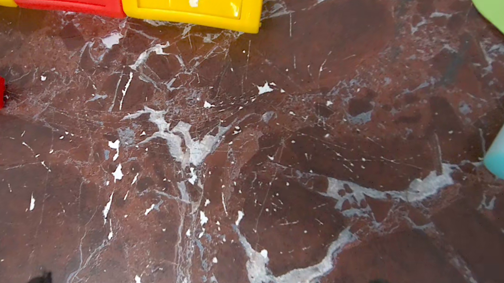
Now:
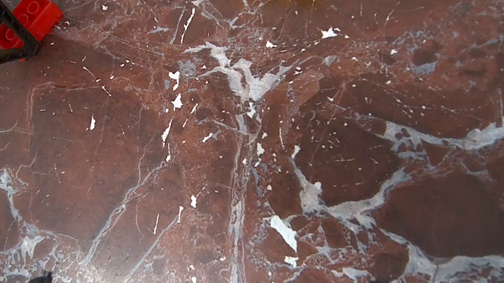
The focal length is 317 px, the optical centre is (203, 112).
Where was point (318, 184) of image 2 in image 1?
[264, 252]
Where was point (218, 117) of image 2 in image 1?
[159, 186]
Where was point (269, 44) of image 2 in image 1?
[206, 104]
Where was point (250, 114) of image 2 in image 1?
[192, 180]
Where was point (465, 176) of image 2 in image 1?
[411, 231]
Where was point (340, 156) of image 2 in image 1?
[285, 219]
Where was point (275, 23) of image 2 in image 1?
[212, 81]
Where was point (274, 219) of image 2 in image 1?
out of view
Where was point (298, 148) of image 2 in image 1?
[242, 213]
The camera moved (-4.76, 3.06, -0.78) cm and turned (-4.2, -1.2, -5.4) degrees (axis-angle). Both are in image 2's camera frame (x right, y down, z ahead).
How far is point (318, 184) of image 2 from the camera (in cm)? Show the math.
Same point in image 1: (264, 252)
Lens distortion: small, but non-square pixels can throw off triangulation
Estimated depth: about 24.5 cm
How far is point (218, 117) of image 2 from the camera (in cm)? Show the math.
Same point in image 1: (159, 186)
Lens distortion: small, but non-square pixels can throw off triangulation
Estimated depth: about 27.3 cm
